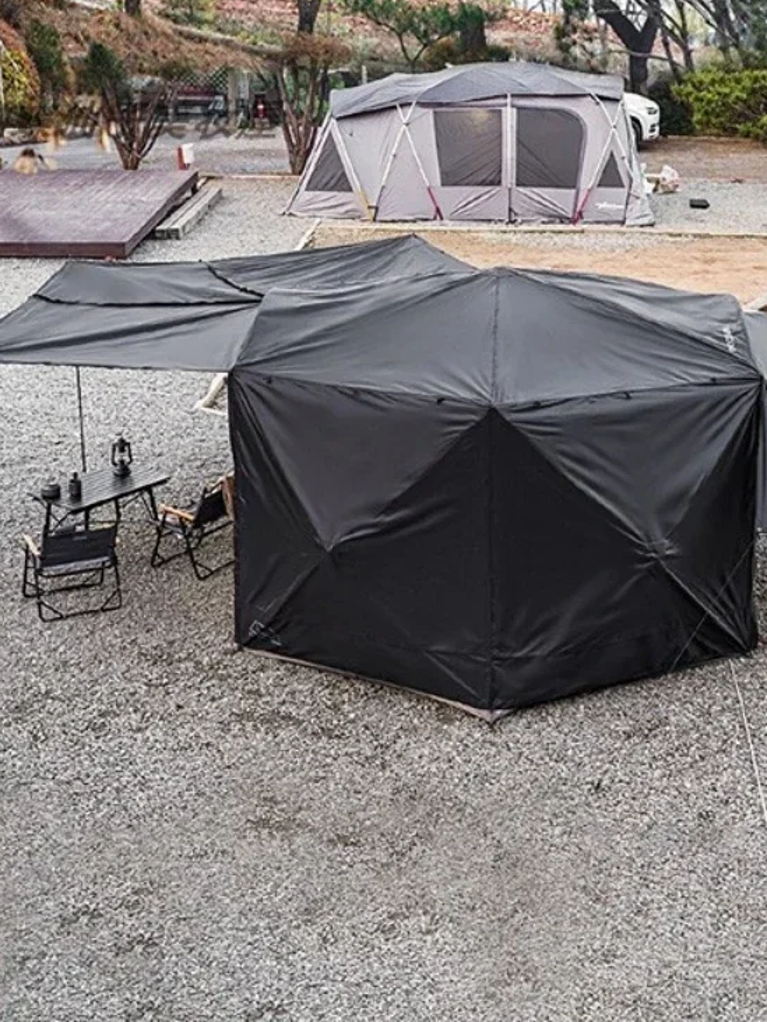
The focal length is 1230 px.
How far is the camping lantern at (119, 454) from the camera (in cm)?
766.2
